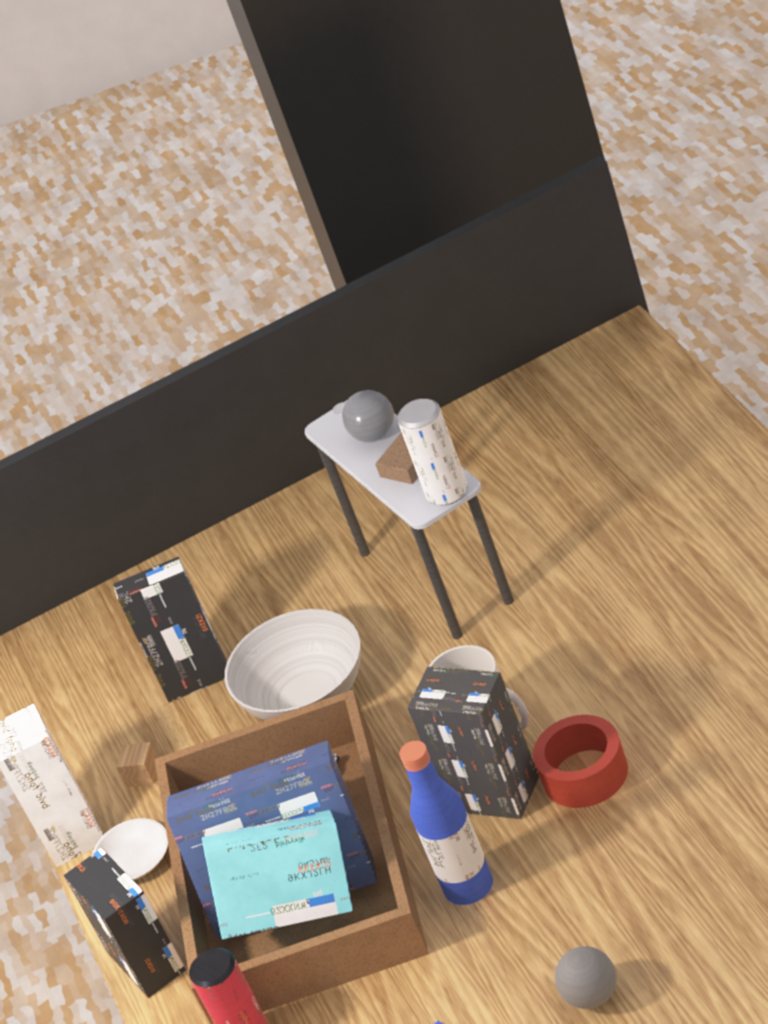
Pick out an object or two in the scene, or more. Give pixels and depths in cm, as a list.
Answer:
- ball (585, 977): 269.4 cm
- box (475, 739): 289.3 cm

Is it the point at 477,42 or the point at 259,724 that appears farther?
the point at 477,42

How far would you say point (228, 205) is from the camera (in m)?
5.436

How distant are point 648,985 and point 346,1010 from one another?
0.345 m

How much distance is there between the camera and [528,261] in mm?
3530

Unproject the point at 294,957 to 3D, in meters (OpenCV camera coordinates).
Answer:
(-0.100, 0.498, 2.822)

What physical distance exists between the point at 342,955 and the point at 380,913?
103mm

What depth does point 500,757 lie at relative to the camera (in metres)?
2.909

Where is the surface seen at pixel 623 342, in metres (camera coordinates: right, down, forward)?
(0.341, -0.241, 3.593)

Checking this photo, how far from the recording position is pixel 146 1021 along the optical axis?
9.534 ft

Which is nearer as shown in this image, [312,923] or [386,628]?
[312,923]

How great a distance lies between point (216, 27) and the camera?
5.924 metres

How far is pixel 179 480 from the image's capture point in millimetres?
3490

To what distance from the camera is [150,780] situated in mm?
3191

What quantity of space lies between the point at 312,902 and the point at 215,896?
11.0 cm

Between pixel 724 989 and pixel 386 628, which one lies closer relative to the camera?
pixel 724 989

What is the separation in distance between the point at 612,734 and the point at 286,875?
425mm

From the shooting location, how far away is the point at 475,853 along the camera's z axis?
2.862 metres
